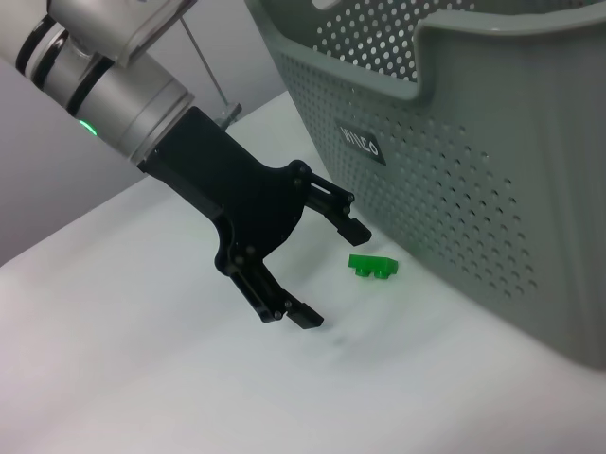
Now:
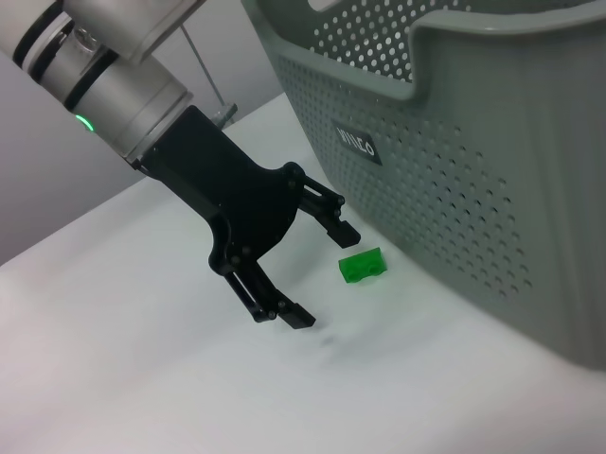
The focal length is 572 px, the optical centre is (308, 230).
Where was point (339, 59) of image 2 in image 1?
[342, 57]
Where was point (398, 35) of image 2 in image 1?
[401, 33]
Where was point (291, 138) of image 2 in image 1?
[294, 136]
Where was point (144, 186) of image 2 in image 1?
[146, 185]
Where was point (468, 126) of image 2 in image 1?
[473, 126]
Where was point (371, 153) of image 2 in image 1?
[375, 153]
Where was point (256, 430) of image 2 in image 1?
[259, 430]
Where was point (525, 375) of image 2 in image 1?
[529, 375]
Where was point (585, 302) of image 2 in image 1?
[591, 303]
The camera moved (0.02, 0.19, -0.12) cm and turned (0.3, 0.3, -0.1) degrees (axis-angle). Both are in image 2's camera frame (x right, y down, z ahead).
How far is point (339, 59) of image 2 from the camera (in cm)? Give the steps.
Match in image 1: (342, 57)
Lens distortion: small
With the camera's turn undone = (342, 57) rotated by (-0.3, -0.3, 0.1) degrees = (339, 60)
Parallax in y = 60 - 59 = 1 px, too small to triangulate
Estimated depth: about 52.0 cm
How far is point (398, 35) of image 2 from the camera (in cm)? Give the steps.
Match in image 1: (401, 33)
Lens distortion: small
With the camera's turn undone = (401, 33) rotated by (-0.3, -0.3, 0.1) degrees = (398, 37)
Parallax in y = 37 - 35 = 2 px, too small to triangulate
Estimated depth: about 53.6 cm
